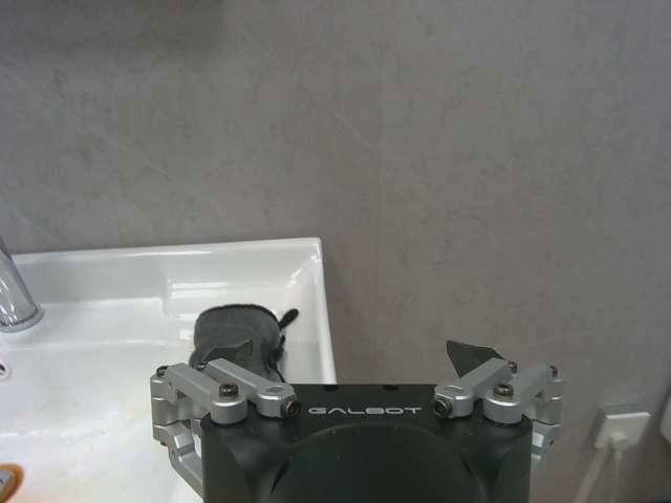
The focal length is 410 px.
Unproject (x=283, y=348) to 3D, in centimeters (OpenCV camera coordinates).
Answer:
(-5.4, 10.9, 47.4)

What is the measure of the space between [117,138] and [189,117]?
96 mm

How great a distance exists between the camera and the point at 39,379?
1.653 ft

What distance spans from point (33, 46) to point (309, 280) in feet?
1.396

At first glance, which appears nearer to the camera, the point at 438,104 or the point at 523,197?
the point at 438,104

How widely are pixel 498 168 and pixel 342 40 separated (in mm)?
280

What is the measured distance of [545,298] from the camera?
692mm

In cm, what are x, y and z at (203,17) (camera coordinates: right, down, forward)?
(-14.6, -27.7, 47.1)

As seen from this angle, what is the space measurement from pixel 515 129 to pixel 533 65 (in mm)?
82

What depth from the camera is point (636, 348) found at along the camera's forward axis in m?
0.758

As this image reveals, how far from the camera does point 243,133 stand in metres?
0.533

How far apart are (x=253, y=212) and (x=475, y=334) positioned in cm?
43.8

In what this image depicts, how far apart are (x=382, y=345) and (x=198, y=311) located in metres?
0.321

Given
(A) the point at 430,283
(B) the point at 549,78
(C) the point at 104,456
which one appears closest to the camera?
(C) the point at 104,456

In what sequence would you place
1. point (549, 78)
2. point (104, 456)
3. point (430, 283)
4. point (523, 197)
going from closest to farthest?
point (104, 456) → point (549, 78) → point (523, 197) → point (430, 283)

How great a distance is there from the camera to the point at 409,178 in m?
0.581

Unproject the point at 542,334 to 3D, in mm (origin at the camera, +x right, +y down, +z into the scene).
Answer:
(381, 144, 727)

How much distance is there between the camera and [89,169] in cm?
53.2

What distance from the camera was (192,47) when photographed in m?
0.483

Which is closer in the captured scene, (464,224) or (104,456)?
(104,456)

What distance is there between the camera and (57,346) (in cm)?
50.1

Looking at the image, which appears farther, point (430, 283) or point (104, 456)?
point (430, 283)

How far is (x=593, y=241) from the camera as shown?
25.66 inches
